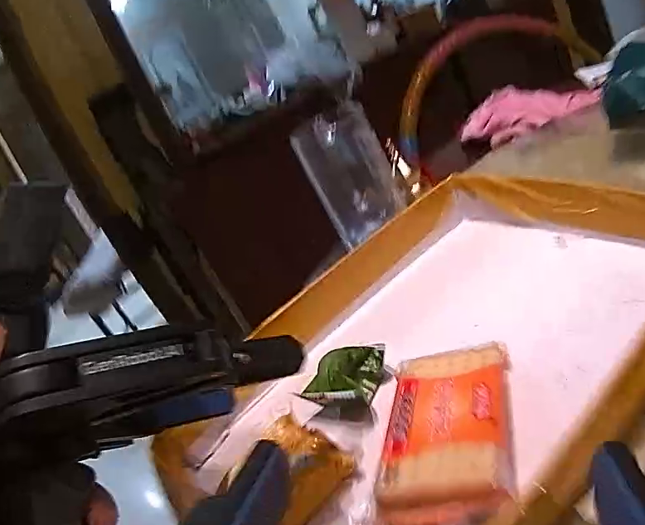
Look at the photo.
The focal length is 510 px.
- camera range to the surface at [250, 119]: 1.272 m
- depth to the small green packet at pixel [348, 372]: 0.289 m
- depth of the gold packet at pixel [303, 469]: 0.244 m
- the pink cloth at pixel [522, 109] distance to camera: 0.613 m
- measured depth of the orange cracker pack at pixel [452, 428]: 0.212 m
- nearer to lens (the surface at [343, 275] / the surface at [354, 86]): The surface at [343, 275]
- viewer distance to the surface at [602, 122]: 0.537 m
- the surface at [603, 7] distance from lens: 1.460 m
